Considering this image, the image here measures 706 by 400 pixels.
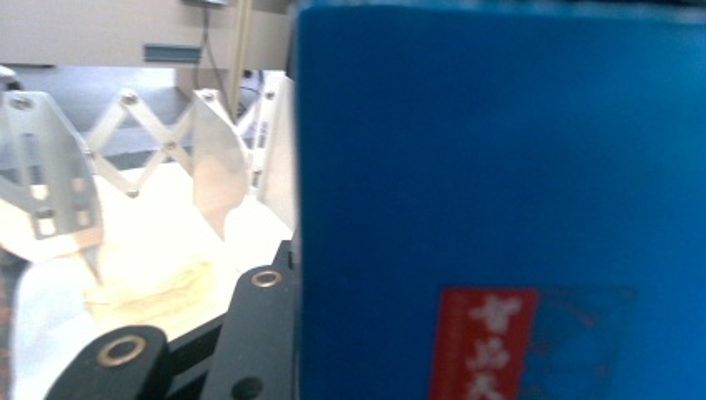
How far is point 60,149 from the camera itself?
27.0cm

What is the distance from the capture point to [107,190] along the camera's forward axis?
0.409 metres

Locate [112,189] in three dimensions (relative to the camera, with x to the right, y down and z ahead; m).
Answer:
(-0.279, -0.012, 0.413)

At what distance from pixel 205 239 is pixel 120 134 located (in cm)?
146.6

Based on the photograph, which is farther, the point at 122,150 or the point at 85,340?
the point at 122,150

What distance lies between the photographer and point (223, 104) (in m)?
1.752

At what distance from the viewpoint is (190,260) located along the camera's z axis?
367 mm

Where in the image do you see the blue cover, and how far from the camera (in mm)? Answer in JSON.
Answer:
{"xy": [500, 182], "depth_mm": 50}

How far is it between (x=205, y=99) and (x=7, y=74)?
177.4 centimetres

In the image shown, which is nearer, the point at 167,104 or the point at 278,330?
the point at 278,330

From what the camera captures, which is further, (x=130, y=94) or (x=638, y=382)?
(x=130, y=94)

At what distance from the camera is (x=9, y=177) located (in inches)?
10.56

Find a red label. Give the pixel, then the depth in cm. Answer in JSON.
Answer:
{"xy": [478, 342], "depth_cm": 5.7}

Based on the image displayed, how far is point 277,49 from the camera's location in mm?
1732

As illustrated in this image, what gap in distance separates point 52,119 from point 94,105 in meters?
1.738

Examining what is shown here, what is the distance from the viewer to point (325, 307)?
0.181 ft

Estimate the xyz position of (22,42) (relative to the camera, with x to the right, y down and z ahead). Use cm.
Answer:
(-102.5, -48.6, 111.1)

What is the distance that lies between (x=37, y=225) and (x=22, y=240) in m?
0.049

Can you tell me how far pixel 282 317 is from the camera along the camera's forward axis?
2.85 inches
